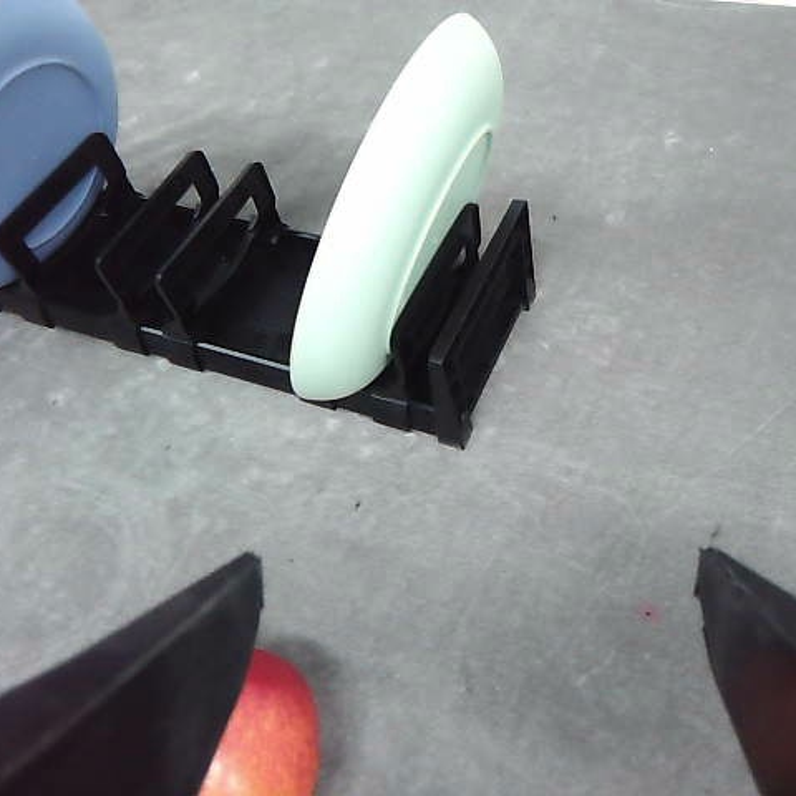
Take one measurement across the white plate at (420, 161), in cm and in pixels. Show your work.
Real size ≈ 18.1 cm
Edge pixels: (302, 395), (488, 37)
Size in the image = √((488 − 302)² + (395 − 37)²) = 403 px
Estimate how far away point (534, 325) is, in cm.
46.1
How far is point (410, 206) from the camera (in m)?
0.300
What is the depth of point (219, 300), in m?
0.476
